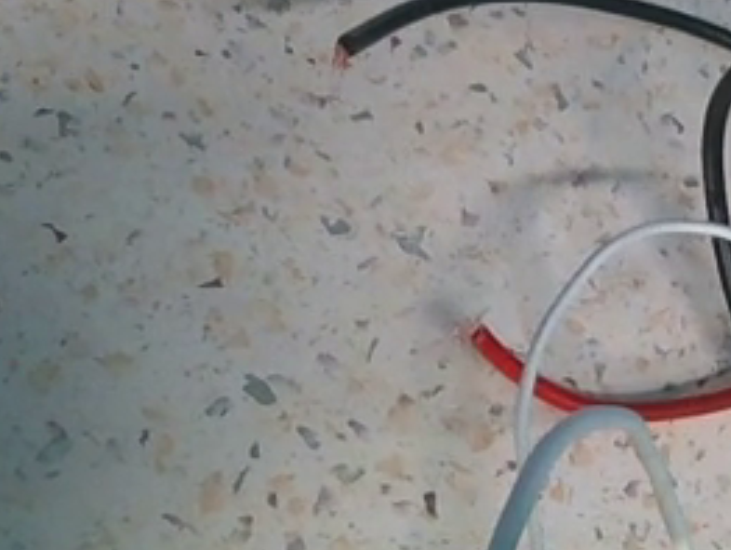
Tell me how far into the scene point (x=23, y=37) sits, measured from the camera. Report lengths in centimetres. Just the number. 15
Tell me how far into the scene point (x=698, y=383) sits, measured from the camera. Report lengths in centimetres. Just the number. 17
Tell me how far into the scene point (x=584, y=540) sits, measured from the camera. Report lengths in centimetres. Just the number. 16
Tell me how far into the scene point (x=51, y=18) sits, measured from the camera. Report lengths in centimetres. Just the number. 15
